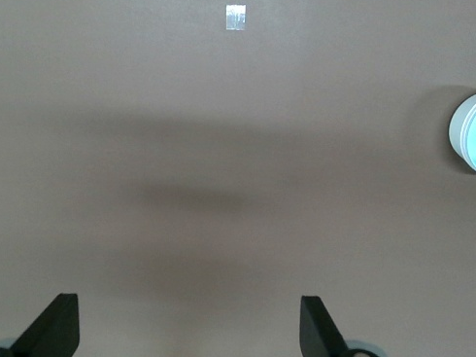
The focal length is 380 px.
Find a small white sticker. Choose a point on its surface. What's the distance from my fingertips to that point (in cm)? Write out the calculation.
Where the fingertips would meet: pixel (191, 303), depth ≈ 16.4 cm
Small white sticker: pixel (236, 11), depth ≈ 47.3 cm
Forward = object depth - fingertip depth = 47.3 - 16.4 = 30.9 cm
Right of the fingertips ≈ 3.8 cm
Down from the fingertips ≈ -25.1 cm
Straight-line distance = √(forward² + right² + down²) = √(30.9² + 3.8² + (-25.1)²) = 40.0 cm
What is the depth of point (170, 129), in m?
0.516
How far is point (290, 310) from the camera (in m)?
0.602
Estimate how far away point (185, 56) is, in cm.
48.8
